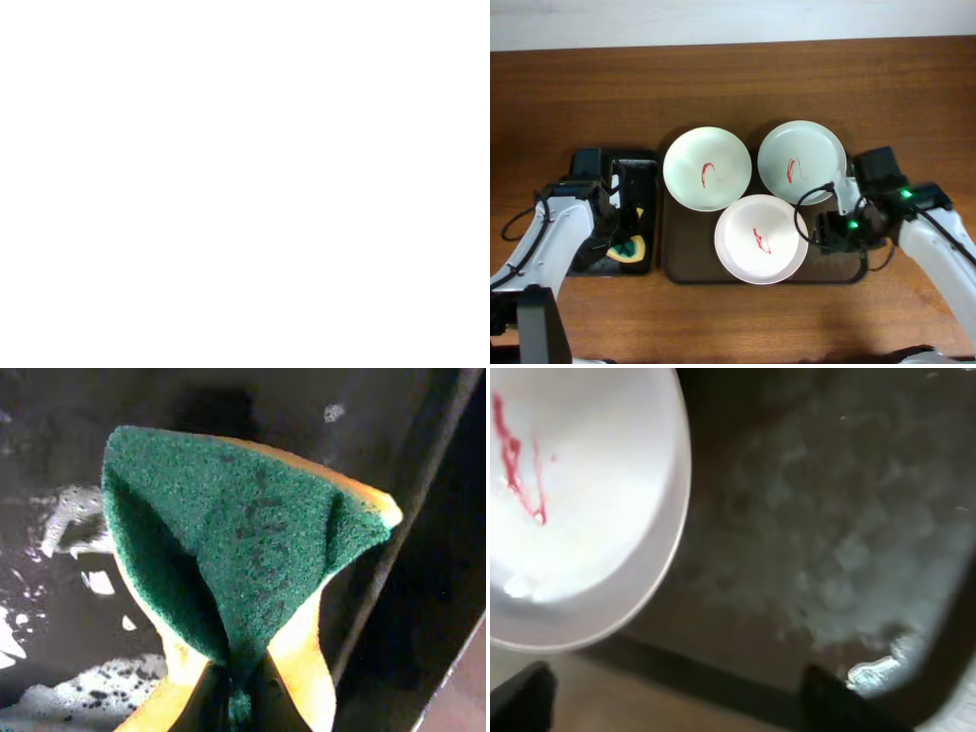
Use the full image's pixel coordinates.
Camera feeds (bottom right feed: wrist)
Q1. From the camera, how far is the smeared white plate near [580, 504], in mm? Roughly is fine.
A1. The camera is 182 mm from the smeared white plate near [580, 504].

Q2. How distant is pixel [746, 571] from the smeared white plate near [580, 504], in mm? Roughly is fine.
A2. roughly 86 mm

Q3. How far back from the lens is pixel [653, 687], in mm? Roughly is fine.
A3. That's 209 mm.

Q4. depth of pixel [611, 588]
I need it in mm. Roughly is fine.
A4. 190 mm, roughly.

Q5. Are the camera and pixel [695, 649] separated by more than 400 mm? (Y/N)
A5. N

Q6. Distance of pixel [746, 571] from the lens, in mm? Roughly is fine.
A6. Depth: 180 mm.

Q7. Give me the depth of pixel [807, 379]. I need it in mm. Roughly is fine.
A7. That's 152 mm.

